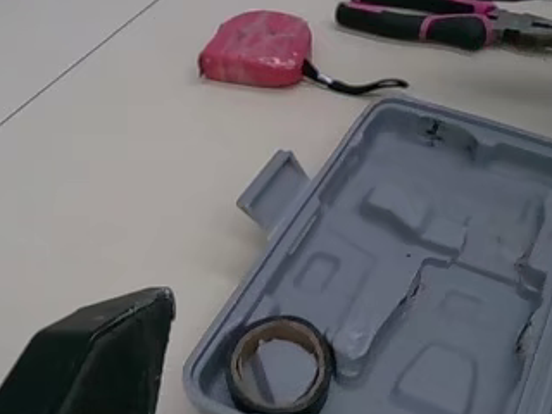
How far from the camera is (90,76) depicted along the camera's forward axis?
42.4cm

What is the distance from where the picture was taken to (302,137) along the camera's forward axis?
372mm

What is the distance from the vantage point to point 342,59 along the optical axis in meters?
0.425

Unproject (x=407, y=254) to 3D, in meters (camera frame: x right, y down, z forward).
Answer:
(0.058, 0.021, 0.295)

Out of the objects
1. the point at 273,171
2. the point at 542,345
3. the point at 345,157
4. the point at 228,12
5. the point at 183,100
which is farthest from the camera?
the point at 228,12

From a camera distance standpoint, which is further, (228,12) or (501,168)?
(228,12)

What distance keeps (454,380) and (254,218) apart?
0.342 ft

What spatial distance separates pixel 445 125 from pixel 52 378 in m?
0.302

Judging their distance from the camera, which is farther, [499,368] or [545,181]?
[545,181]

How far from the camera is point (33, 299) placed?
0.305 metres

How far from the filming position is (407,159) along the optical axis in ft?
1.136

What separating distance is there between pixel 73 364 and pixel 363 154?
285mm

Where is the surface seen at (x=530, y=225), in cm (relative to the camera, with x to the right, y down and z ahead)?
(11.8, 0.8, 30.4)

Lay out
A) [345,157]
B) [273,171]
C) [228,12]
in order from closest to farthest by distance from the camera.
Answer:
[273,171]
[345,157]
[228,12]

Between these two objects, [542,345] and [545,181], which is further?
[545,181]

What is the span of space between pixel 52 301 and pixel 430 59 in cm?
26.1

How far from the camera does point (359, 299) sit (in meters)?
0.270

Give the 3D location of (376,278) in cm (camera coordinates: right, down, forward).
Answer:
(4.2, 3.0, 27.7)

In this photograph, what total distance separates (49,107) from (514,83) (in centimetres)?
27.1

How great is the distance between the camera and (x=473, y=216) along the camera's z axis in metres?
0.311

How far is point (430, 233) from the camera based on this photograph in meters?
0.295

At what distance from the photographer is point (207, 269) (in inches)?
12.18

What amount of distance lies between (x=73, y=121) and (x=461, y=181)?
0.216 metres
